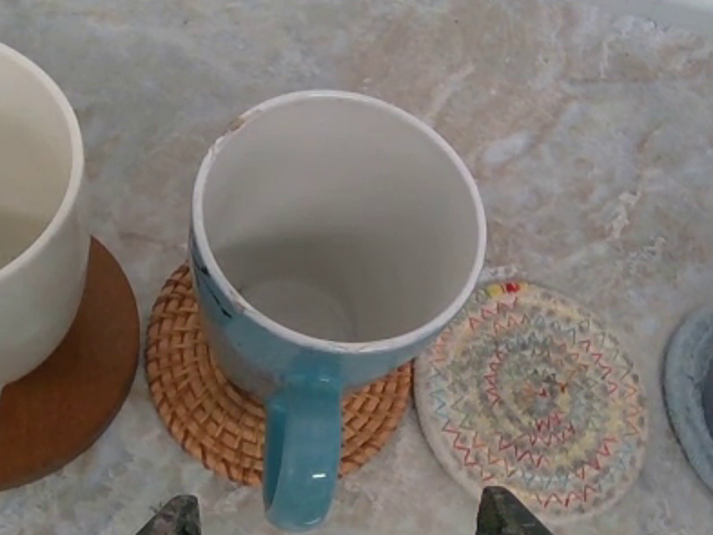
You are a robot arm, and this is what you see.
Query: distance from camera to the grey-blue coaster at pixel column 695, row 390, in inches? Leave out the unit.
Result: 13.0
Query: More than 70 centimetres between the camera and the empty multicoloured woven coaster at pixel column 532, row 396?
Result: No
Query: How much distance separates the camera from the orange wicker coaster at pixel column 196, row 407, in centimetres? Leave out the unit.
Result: 26.3
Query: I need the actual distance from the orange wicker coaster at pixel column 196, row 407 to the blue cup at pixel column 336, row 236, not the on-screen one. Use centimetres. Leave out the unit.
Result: 8.2
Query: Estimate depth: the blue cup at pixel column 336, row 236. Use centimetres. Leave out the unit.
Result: 26.1
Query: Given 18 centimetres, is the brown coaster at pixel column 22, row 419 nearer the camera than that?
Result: No
